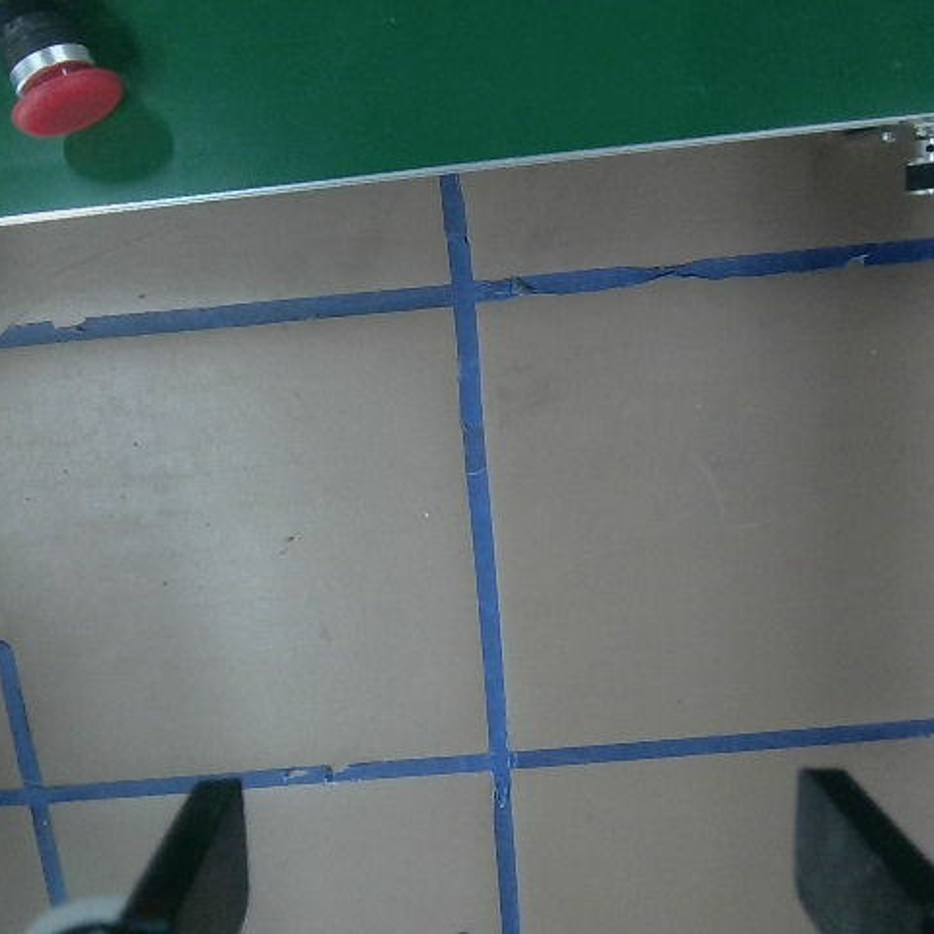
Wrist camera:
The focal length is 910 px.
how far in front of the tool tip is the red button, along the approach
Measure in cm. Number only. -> 17.1
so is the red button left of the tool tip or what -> yes
